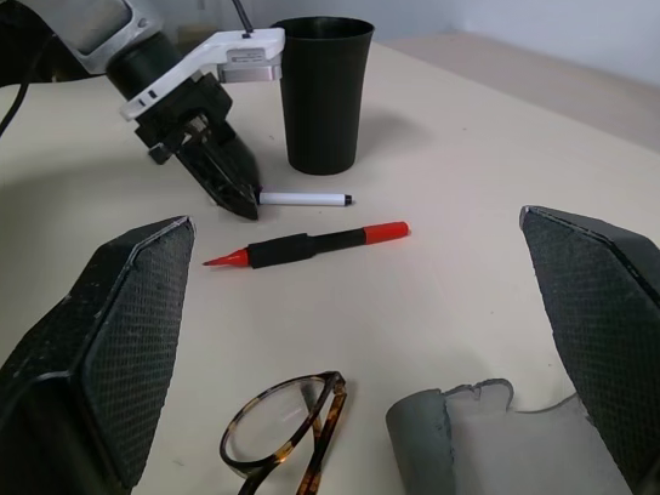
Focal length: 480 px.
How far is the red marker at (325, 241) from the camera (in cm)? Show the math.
Physical size ~ 13.1 cm
Opposite edges: (214, 265), (405, 224)
Size in pixels = sqrt((405 - 214)**2 + (265 - 224)**2) = 195 px
Depth = focal length * physical size / size in pixels = 480 * 13.1 / 195 = 32.2 cm
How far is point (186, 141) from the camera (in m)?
0.32
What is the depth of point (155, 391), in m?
0.08
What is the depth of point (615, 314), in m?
0.07
